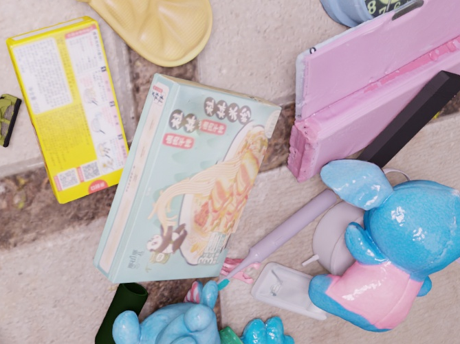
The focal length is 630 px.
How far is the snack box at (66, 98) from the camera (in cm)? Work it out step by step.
Edge pixels: (48, 26), (98, 191)
Physical size parallel to the image plane ≈ 15.0 cm
Apparent size = √((98 − 48)² + (191 − 26)²) = 172 px
Distance = focal length × physical size ÷ apparent size = 630 × 15.0 ÷ 172 = 54.9 cm
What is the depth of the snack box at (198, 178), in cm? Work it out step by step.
Edge pixels: (216, 88), (152, 281)
Physical size parallel to the image plane ≈ 19.7 cm
Apparent size = √((216 − 152)² + (281 − 88)²) = 203 px
Distance = focal length × physical size ÷ apparent size = 630 × 19.7 ÷ 203 = 61.1 cm
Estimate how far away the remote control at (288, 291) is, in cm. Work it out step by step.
Edge pixels: (251, 288), (327, 315)
Physical size parallel to the image plane ≈ 9.8 cm
Apparent size = √((327 − 251)² + (315 − 288)²) = 81 px
Distance = focal length × physical size ÷ apparent size = 630 × 9.8 ÷ 81 = 76.2 cm
